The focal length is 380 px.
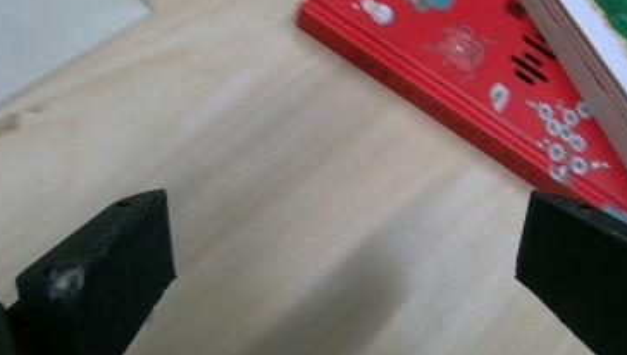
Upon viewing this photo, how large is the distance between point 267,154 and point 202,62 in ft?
0.14

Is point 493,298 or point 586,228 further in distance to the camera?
point 493,298

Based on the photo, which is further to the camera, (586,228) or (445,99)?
(445,99)

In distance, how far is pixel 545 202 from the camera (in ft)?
0.26

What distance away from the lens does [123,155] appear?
12.5 cm

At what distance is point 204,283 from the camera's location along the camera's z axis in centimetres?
11.8

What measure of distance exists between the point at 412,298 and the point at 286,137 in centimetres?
7.2

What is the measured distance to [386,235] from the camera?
0.13 meters

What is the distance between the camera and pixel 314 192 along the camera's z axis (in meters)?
0.13

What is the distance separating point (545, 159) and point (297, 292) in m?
0.11

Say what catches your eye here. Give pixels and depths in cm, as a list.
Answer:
- red book (464, 50): 15.2 cm
- white book (619, 68): 14.5 cm

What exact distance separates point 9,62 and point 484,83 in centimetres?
17.4

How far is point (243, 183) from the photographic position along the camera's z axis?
13.0 cm

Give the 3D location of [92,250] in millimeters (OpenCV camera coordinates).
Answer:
(-35, 12, 59)

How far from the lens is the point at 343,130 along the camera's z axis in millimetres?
143

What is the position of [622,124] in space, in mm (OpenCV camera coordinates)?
(121, -21, 146)

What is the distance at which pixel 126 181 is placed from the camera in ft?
0.40
